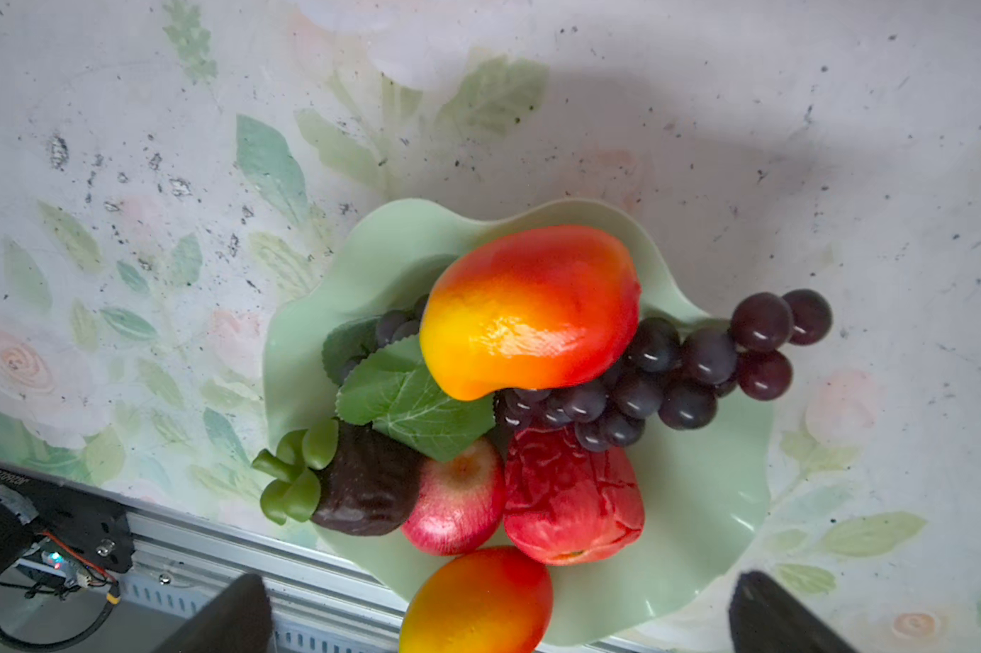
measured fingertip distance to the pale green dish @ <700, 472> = 15.4 cm
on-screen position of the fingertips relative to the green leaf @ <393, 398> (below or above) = Below
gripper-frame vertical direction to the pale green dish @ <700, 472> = Down
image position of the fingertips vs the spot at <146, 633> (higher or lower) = Higher
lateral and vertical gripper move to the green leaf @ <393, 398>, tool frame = Left by 4.2 cm, down by 2.6 cm
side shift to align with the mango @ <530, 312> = Right by 1.1 cm
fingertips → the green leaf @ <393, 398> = 11.4 cm
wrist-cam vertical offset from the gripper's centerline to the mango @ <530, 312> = Up by 2.8 cm
